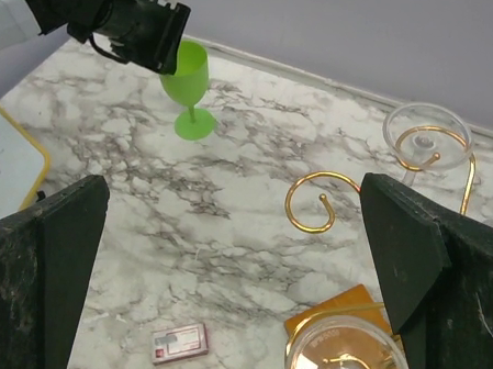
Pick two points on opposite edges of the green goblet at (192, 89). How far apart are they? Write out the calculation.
True span ~ 6.5 cm
Endpoints: (166, 93), (207, 88)
Span in pixels = sqrt((207 - 166)**2 + (93 - 88)**2) = 41 px
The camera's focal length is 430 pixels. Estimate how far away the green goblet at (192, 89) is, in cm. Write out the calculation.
Depth = focal length * true span / span in pixels = 430 * 6.5 / 41 = 68.2 cm
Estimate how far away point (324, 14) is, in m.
0.773
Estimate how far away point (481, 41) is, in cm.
67.6
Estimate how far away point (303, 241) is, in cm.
65.0
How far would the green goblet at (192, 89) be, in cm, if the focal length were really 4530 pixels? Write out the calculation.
Depth = focal length * true span / span in pixels = 4530 * 6.5 / 41 = 718.2 cm
